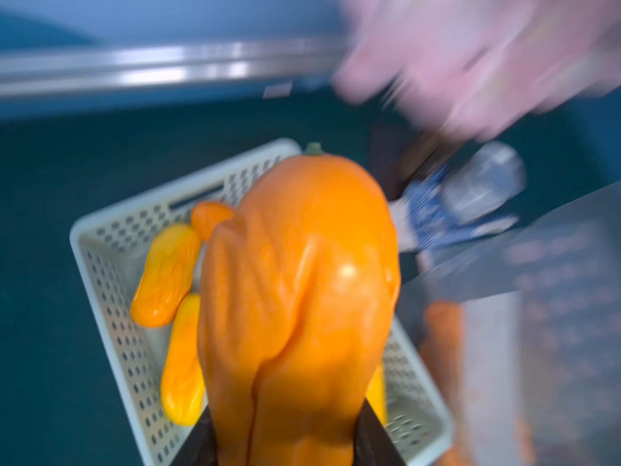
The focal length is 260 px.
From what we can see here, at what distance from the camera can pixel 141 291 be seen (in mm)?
241

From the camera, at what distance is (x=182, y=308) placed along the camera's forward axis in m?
0.246

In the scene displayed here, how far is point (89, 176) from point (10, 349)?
20.2 centimetres

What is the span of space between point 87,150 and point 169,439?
34.3 cm

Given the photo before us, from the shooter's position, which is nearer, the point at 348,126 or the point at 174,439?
the point at 174,439

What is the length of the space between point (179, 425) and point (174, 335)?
0.075 m

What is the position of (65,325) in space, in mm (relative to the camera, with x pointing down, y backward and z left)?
(95, -254, 273)

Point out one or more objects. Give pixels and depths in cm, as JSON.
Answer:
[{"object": "mango", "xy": [296, 282], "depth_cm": 6.2}]

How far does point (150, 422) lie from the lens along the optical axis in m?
0.189

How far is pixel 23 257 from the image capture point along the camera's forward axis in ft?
0.869

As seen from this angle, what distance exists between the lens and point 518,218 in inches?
16.66

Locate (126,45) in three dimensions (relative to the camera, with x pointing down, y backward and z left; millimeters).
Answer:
(-214, -313, 227)

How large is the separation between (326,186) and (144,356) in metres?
0.262

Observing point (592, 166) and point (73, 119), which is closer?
point (73, 119)

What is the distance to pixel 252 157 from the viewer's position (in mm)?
277

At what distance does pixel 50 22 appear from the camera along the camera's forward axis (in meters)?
0.274

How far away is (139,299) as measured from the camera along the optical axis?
238 millimetres

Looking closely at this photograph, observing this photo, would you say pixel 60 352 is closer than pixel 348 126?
Yes
